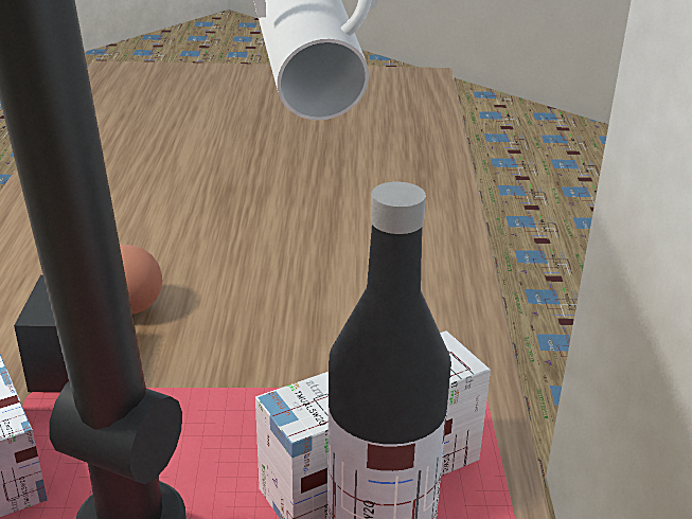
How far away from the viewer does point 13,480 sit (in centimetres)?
70.2

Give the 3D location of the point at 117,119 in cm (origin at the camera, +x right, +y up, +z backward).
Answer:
(-33.0, 20.2, -136.2)

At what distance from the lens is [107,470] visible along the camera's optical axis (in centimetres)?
62.1

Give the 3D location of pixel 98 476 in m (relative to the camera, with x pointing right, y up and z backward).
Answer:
(-0.166, -0.145, -0.628)

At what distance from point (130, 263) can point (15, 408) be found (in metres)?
0.23

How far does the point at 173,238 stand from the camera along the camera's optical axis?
3.524 ft

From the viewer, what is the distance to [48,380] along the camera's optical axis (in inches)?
32.71

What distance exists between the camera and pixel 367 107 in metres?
1.41

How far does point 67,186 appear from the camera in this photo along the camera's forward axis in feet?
1.64

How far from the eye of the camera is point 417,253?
0.53 meters

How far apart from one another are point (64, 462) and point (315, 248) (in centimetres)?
39.8

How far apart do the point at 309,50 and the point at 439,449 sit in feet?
1.30

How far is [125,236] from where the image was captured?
107.6cm

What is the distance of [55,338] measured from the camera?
31.75 inches

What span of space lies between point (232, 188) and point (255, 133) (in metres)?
0.17

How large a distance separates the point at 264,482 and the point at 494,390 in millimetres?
241

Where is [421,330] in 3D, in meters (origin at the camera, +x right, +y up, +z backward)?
(0.044, -0.042, -0.553)
